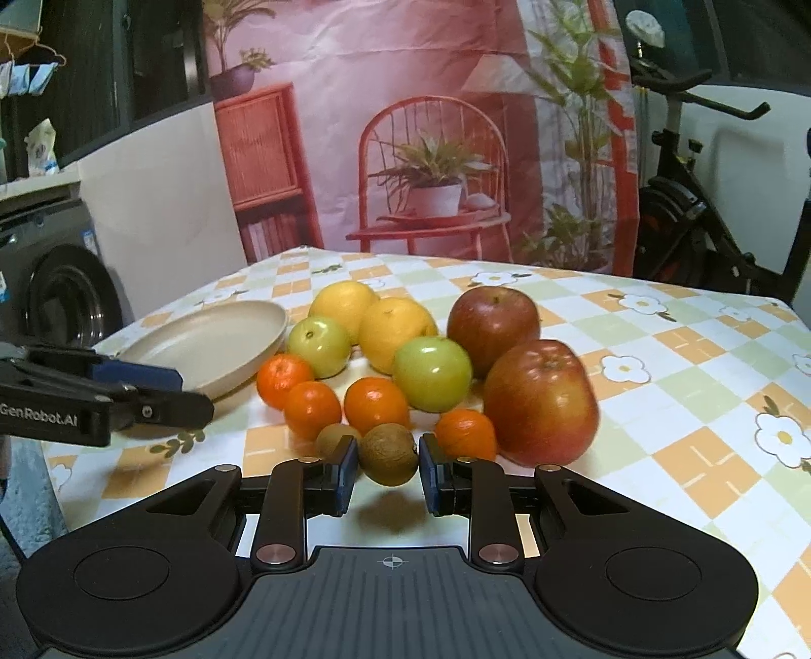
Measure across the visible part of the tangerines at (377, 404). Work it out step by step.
Real span ≈ 3.6 cm
Edge pixels: (344, 408), (406, 401)
Apparent span = √((406 − 344)² + (408 − 401)²) = 62 px
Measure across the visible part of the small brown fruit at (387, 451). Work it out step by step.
Real span ≈ 2.4 cm
Edge pixels: (383, 423), (393, 486)
Apparent span = √((393 − 383)² + (486 − 423)²) = 64 px
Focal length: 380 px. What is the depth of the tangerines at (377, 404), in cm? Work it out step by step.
Depth = focal length × real span ÷ apparent span = 380 × 3.6 ÷ 62 = 22.1 cm
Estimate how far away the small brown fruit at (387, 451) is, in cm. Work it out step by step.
Depth = focal length × real span ÷ apparent span = 380 × 2.4 ÷ 64 = 14.2 cm
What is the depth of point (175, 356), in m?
0.357
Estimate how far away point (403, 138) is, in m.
0.850
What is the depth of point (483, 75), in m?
0.782
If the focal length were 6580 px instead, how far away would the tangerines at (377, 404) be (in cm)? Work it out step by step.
Depth = focal length × real span ÷ apparent span = 6580 × 3.6 ÷ 62 = 382.1 cm
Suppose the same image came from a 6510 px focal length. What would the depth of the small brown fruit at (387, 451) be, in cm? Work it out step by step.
Depth = focal length × real span ÷ apparent span = 6510 × 2.4 ÷ 64 = 244.1 cm
